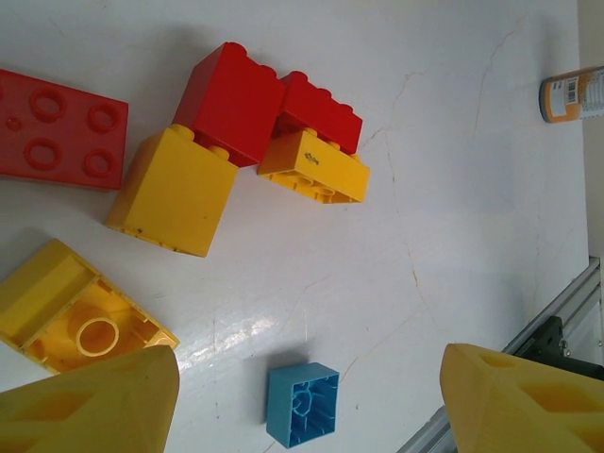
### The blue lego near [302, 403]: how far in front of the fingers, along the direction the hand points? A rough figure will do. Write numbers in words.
Sixty-eight millimetres.

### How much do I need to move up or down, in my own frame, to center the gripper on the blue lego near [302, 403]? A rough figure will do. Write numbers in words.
Down ninety-nine millimetres.

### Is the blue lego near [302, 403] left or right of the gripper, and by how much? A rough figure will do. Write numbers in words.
Left two millimetres.

